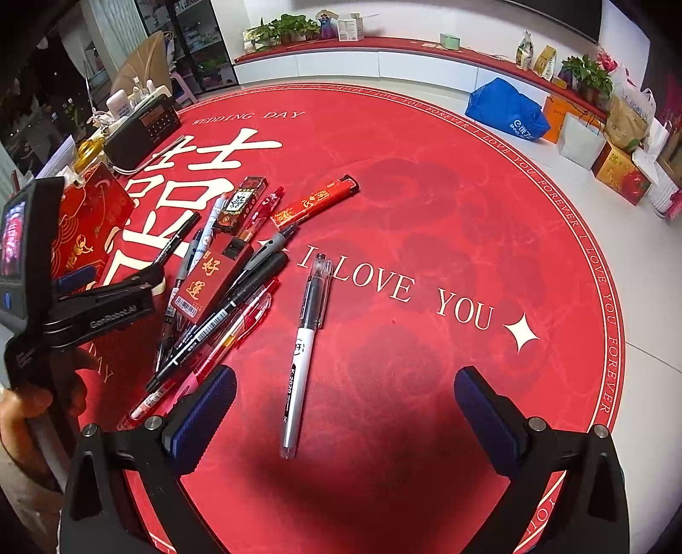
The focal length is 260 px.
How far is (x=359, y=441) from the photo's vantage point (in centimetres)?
13.3

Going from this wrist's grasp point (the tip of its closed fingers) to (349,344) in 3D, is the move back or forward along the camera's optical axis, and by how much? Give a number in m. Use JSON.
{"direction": "forward", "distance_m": 0.030}

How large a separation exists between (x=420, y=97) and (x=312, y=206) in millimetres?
1403

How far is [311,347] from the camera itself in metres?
0.155

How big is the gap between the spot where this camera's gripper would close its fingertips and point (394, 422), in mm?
49

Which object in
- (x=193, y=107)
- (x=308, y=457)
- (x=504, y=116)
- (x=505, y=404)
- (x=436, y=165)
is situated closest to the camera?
(x=505, y=404)

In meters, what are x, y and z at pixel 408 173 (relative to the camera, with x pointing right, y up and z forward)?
(0.060, 0.110, 0.223)

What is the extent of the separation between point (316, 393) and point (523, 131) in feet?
4.652

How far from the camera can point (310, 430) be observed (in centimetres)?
13.8

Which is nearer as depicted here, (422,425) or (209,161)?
(422,425)

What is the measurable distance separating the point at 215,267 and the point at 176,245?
0.087 m

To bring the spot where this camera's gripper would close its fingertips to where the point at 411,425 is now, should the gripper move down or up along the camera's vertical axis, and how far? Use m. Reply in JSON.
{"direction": "down", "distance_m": 0.041}

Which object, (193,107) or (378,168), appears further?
(193,107)

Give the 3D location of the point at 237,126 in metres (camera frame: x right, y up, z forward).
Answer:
(-0.161, 0.248, 0.315)

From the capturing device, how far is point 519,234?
182 mm

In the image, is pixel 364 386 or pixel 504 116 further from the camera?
pixel 504 116

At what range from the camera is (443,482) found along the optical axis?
11.5 cm

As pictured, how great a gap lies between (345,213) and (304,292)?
75 millimetres

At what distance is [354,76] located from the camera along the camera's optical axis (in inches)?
47.15

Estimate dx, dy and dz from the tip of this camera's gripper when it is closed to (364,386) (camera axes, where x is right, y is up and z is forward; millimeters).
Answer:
(11, -20, 18)

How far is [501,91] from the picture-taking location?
765mm

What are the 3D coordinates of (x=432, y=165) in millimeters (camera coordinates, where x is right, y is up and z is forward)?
(87, 122, 226)

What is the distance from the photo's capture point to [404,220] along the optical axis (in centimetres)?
19.7

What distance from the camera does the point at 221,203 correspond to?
221mm

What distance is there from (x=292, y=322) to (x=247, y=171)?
18.7 cm

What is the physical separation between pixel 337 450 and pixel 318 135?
30.7cm

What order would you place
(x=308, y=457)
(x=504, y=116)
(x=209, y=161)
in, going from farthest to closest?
(x=504, y=116), (x=209, y=161), (x=308, y=457)
